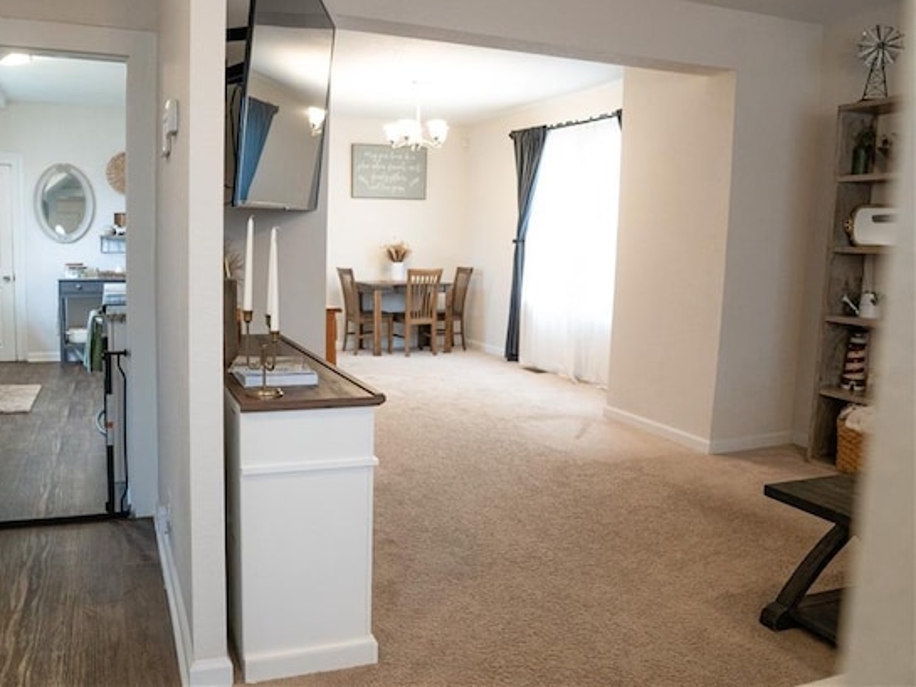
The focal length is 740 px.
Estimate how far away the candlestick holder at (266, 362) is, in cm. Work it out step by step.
Opposite edges: (259, 335), (266, 399)
Real size: about 17.8 cm
Size in the image = sqrt((266 - 259)^2 + (399 - 335)^2) = 64 px
Distance from the camera = focal length * real size / size in the image = 740 * 17.8 / 64 = 205.8 cm
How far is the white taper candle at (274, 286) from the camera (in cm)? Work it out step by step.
Opposite edges: (272, 228), (273, 333)
Real size: about 28.7 cm
Size in the image = sqrt((273 - 272)^2 + (333 - 228)^2) = 105 px
Distance from the camera = focal length * real size / size in the image = 740 * 28.7 / 105 = 202.3 cm
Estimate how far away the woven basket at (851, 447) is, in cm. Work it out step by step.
Opposite edges: (850, 427), (846, 473)
Real size: about 24.3 cm
Size in the image = sqrt((850 - 846)^2 + (473 - 427)^2) = 46 px
Distance from the camera = focal length * real size / size in the image = 740 * 24.3 / 46 = 390.9 cm
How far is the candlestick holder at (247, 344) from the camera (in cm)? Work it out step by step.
Opposite edges: (246, 310), (246, 365)
Real size: about 15.9 cm
Size in the image = 365 - 310 = 55 px
Distance from the camera = focal length * real size / size in the image = 740 * 15.9 / 55 = 213.9 cm
